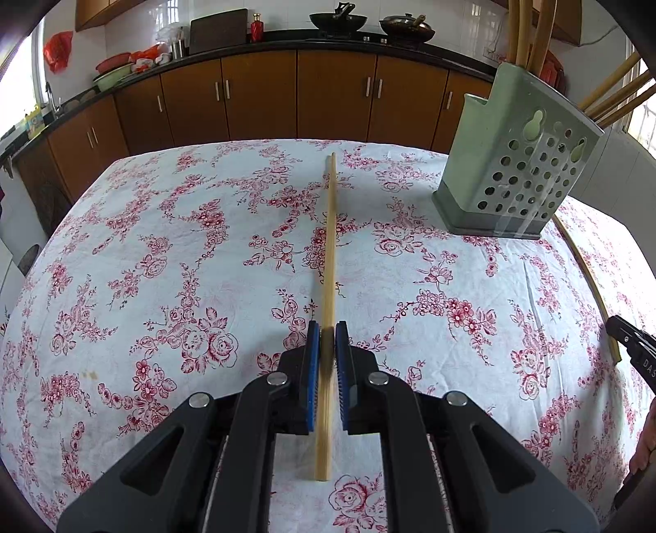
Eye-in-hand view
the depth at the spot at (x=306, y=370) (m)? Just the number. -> 0.084
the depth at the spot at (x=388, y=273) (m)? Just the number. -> 0.156
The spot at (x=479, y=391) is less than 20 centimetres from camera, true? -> yes
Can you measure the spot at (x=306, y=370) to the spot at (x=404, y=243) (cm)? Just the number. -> 12.2
